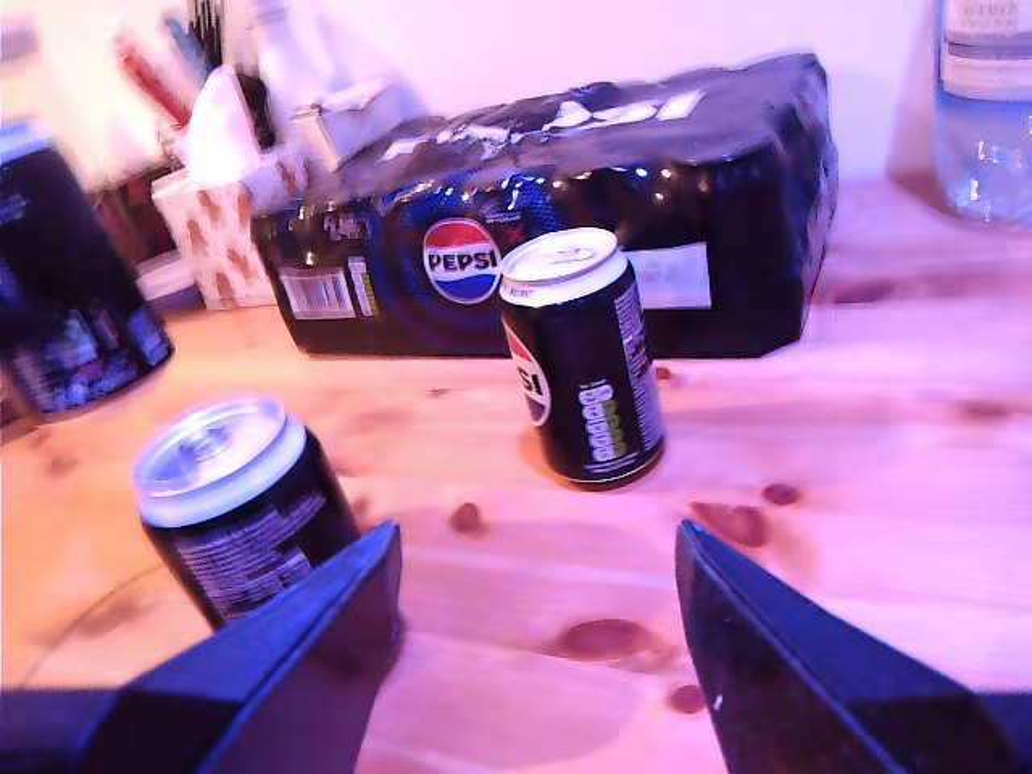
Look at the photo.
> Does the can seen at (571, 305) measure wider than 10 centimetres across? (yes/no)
no
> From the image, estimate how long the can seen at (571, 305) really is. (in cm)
12.3
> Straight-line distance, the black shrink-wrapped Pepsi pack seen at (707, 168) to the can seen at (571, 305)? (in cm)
13.6
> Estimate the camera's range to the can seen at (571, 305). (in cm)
31.1
